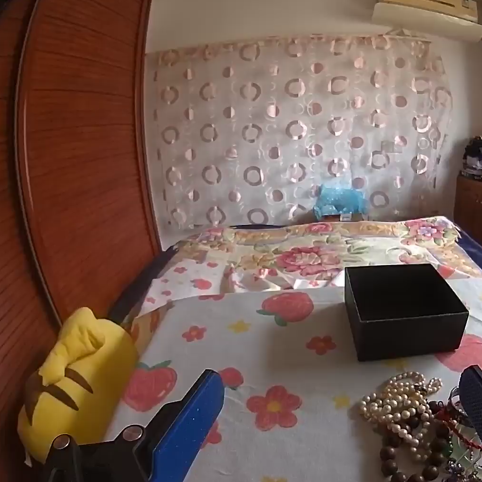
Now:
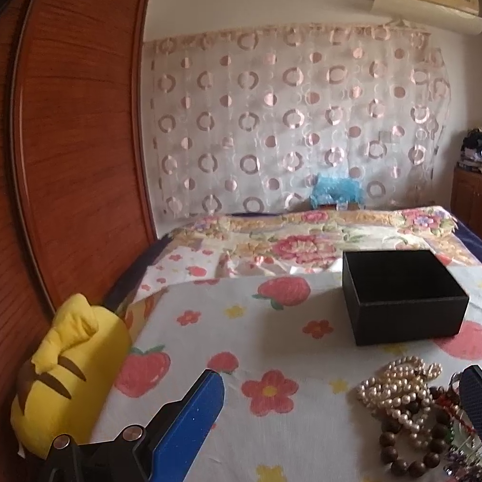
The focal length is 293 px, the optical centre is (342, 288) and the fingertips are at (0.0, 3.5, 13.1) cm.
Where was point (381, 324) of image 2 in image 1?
[383, 340]
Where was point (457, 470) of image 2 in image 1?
out of view
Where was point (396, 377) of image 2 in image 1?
[396, 392]
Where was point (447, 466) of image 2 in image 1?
[445, 479]
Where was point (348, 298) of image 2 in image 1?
[350, 314]
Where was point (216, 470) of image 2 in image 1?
out of view
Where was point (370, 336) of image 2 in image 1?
[372, 352]
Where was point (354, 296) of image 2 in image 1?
[356, 313]
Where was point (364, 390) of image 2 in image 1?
[365, 405]
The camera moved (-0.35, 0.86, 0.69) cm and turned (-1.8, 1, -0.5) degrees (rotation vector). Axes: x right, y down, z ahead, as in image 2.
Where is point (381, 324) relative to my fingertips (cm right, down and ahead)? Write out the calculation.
In image 1: (383, 340)
Lens distortion: small
With the camera's turn undone = (383, 340) rotated by (1.8, -1, 0.5) degrees = (377, 331)
Shift in y = 331 - 324 = 7 px, too small to triangulate
Estimated depth ≈ 30.3 cm
Right of the camera = (x - centre x) · depth / focal length = (381 - 342) · 30.3 / 293 = 4.0 cm
Down from the camera = (y - centre y) · depth / focal length = (324 - 288) · 30.3 / 293 = 3.7 cm
From the fingertips = (right, down, depth) - fingertips = (4.0, 3.7, 30.3) - (0.0, 3.5, 13.1) = (4.0, 0.2, 17.2) cm
Between the fingers? no
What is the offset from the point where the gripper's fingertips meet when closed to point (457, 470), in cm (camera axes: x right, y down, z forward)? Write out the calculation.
In image 1: out of view, so can't triangulate
Estimated depth ≈ 18.1 cm
Right of the camera ≈ 8.9 cm
Down from the camera ≈ 14.1 cm
From the fingertips = (right, down, depth) - fingertips = (8.9, 14.1, 18.1) - (0.0, 3.5, 13.1) = (8.9, 10.6, 5.0) cm
Between the fingers? no
